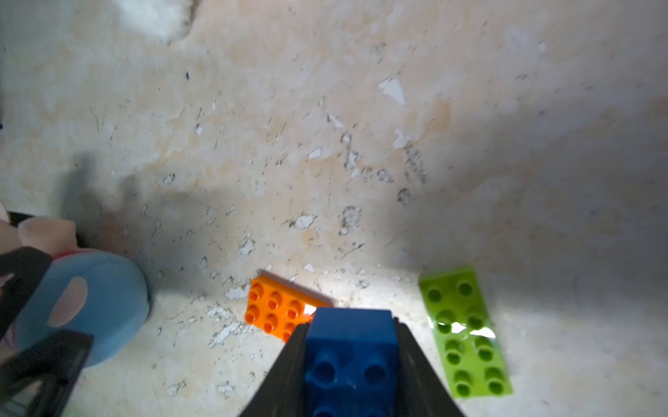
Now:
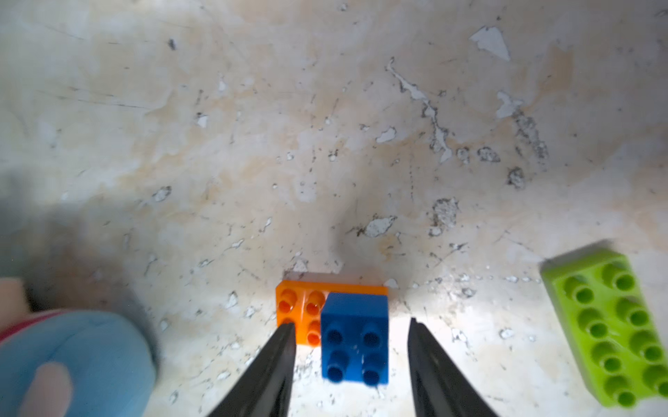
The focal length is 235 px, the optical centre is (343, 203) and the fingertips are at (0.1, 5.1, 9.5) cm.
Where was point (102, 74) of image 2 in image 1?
[145, 92]
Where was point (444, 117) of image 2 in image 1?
[356, 144]
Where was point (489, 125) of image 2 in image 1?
[387, 153]
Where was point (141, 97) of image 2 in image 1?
[165, 110]
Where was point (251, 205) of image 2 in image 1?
[222, 194]
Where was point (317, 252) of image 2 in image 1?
[261, 235]
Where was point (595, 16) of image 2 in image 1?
[470, 75]
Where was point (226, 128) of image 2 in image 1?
[213, 137]
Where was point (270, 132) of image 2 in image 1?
[240, 142]
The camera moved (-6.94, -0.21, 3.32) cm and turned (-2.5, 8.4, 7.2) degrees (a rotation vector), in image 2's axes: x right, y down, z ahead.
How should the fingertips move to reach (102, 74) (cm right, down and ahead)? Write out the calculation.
Same point in image 1: (145, 92)
Lens distortion: small
With the camera's turn undone = (145, 92) rotated by (2.5, -8.4, -7.2) degrees = (55, 93)
Parallax in x = 55 - 102 = -47 px
Pixels from centre = 55 - 343 = -288 px
Depth = (focal length × move right - pixels from centre × move ahead) / parallax = (235 × (-6.94) - (-288) × 3.32) / (-47) = (-1630.9 - (-956.16)) / (-47) = -674.74 / (-47) = 14.4 cm
Right of the camera ≈ -14.9 cm
Down from the camera ≈ -7.4 cm
From the fingertips = (right, down, depth) - fingertips = (-14.9, -7.4, 14.4) - (0.1, 5.1, 9.5) = (-15.0, -12.5, 4.9) cm
If I closed now, would that point be between the fingertips? no
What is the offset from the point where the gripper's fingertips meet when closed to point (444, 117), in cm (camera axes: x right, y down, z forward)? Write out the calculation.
Same point in image 1: (356, 144)
Lens distortion: small
With the camera's turn undone = (356, 144) rotated by (2.5, -8.4, -7.2) degrees = (313, 134)
Parallax in x = 313 - 444 = -131 px
Pixels from centre = 313 - 343 = -30 px
Depth = (focal length × move right - pixels from centre × move ahead) / parallax = (235 × (-6.94) - (-30) × 3.32) / (-131) = (-1630.9 - (-99.6)) / (-131) = -1531.3 / (-131) = 11.7 cm
Right of the camera ≈ 5.0 cm
Down from the camera ≈ -4.0 cm
From the fingertips = (right, down, depth) - fingertips = (5.0, -4.0, 11.7) - (0.1, 5.1, 9.5) = (4.9, -9.1, 2.2) cm
If I closed now, would that point be between the fingertips? no
